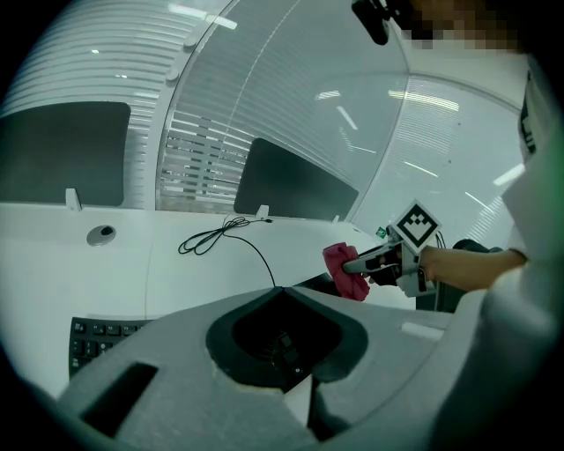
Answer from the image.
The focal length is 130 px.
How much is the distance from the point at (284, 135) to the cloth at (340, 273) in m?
0.445
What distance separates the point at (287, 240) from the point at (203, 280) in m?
0.273
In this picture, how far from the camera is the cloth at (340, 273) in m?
0.261
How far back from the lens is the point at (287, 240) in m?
0.418
